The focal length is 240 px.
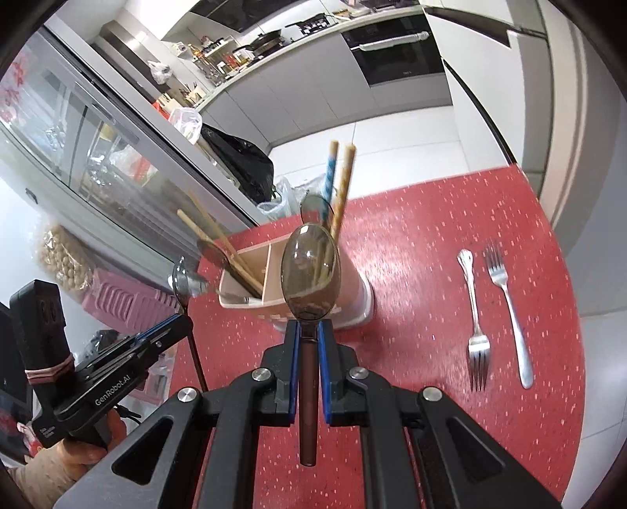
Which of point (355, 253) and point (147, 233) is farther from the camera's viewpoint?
point (147, 233)

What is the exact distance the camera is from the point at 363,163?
1346 millimetres

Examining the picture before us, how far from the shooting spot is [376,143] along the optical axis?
1.377 meters

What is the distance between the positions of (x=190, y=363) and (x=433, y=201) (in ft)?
1.893

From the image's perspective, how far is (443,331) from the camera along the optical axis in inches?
10.04

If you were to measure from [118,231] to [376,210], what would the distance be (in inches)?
41.21

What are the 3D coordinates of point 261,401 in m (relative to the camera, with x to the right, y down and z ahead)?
(-0.016, 0.046, 0.072)

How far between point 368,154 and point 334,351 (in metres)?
1.516

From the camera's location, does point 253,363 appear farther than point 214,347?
No

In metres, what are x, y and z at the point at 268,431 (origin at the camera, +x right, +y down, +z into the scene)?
(-0.059, 0.252, 0.302)

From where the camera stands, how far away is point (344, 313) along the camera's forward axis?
0.284 meters

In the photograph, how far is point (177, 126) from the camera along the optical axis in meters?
0.596

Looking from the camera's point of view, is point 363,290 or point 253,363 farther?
point 253,363

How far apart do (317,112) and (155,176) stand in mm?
1505

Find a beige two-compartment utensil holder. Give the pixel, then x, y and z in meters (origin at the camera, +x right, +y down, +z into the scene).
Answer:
(354,289), at (0.054, 0.026, 0.268)

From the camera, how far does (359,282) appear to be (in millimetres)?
280

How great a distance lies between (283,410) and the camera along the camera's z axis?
0.068 metres

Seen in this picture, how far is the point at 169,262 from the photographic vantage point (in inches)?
41.64

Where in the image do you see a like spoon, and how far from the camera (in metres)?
(309, 269), 0.133 metres
